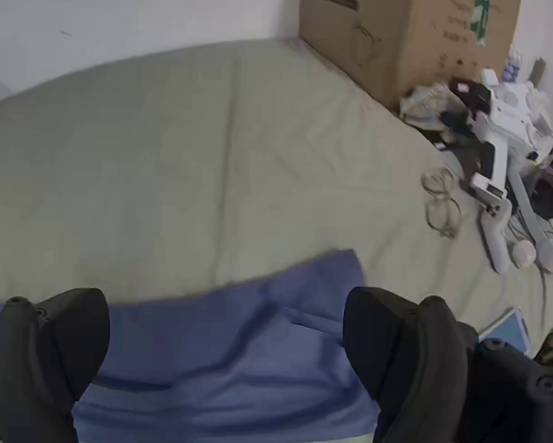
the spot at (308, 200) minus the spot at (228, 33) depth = -41.6 centimetres
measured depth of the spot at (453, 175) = 44.0 centimetres
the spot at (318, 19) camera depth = 70.7 centimetres
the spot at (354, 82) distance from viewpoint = 63.4 centimetres
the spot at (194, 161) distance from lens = 40.5 centimetres
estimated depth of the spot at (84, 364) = 6.6 centimetres
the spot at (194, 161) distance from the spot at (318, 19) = 72.1 centimetres
